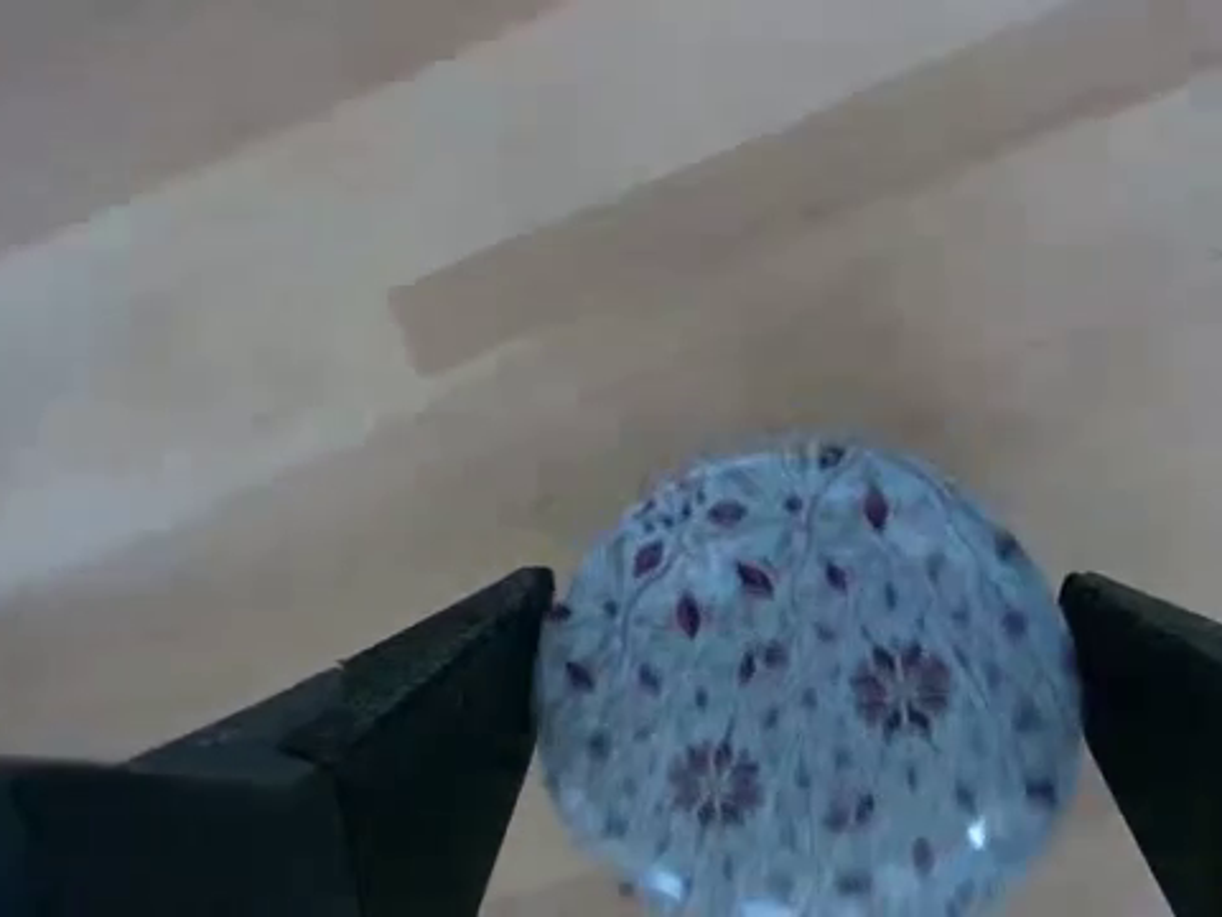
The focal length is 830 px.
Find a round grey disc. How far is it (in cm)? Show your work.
Position in the image: (810, 689)
Endpoints: (535, 678), (1075, 678)
Apparent span = 1075 - 535 = 540 px
True span: about 5.9 cm
Depth = focal length * true span / apparent span = 830 * 5.9 / 540 = 9.1 cm
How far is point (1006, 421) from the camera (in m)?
0.121
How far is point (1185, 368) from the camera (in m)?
0.117
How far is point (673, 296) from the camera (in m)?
0.125
